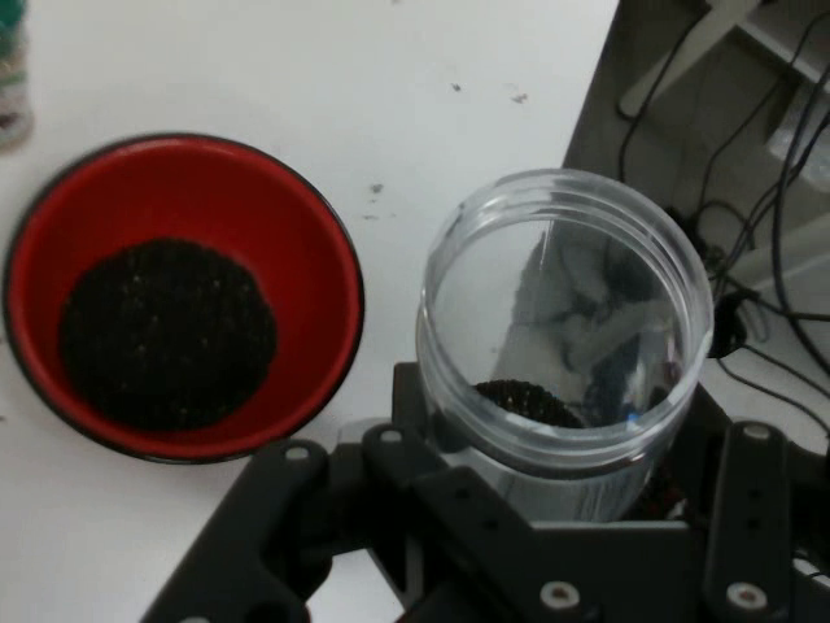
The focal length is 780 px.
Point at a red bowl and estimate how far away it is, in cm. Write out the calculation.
Position in the image: (209, 191)
Endpoints: (184, 135), (184, 461)
Apparent span = 461 - 135 = 326 px
True span ~ 15.2 cm
Depth = focal length * true span / apparent span = 780 * 15.2 / 326 = 36.4 cm
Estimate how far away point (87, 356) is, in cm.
35.1
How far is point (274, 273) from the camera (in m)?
0.415
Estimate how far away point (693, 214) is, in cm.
129.6
